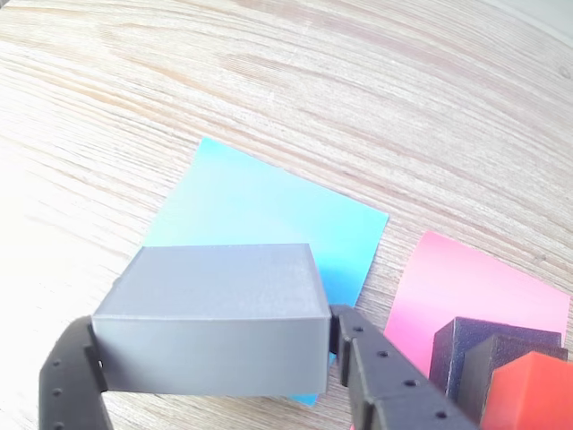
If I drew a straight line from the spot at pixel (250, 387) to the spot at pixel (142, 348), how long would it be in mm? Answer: I'd say 41 millimetres.
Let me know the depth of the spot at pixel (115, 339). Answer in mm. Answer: That's 107 millimetres.
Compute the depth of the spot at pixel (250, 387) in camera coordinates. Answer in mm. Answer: About 114 millimetres from the camera.
